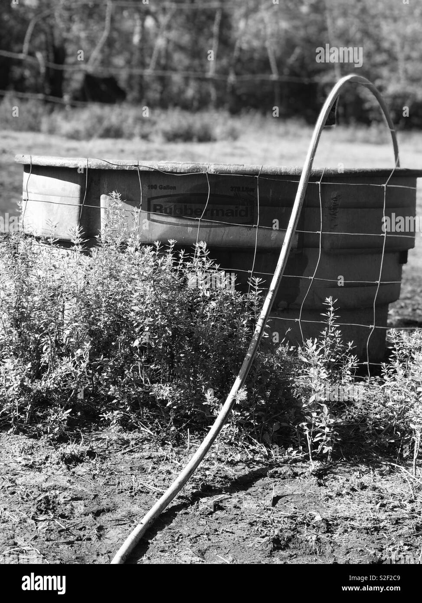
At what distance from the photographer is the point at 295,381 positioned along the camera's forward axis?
2947 millimetres

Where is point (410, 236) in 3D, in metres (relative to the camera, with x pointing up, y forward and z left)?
(0.41, 3.89, -1.27)

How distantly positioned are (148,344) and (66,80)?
74.8 ft

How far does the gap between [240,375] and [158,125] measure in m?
13.4

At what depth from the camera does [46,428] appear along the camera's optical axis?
2949 mm

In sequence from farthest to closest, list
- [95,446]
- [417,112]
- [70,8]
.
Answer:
[417,112] → [70,8] → [95,446]

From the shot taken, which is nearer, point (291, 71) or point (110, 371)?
point (110, 371)

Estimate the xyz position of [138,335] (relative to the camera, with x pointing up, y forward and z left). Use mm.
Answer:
(-162, 2959, 349)

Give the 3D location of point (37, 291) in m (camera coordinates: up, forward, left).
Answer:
(0.05, 2.99, 0.84)

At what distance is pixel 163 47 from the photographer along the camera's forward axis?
26156 mm

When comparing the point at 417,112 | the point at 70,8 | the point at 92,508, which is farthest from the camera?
the point at 417,112

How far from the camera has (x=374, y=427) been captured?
3.02m

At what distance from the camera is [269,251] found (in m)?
3.54

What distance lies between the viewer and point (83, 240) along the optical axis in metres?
3.28

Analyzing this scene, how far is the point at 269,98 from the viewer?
2858 centimetres

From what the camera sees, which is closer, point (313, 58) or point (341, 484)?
point (341, 484)

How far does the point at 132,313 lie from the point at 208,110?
23.6 meters

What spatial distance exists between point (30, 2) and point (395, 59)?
17506 millimetres

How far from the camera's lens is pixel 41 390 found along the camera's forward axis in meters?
2.99

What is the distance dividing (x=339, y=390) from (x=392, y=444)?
1.22 ft

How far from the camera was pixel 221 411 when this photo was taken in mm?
2738

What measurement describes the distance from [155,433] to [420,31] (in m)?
30.3

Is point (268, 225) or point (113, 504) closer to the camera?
point (113, 504)
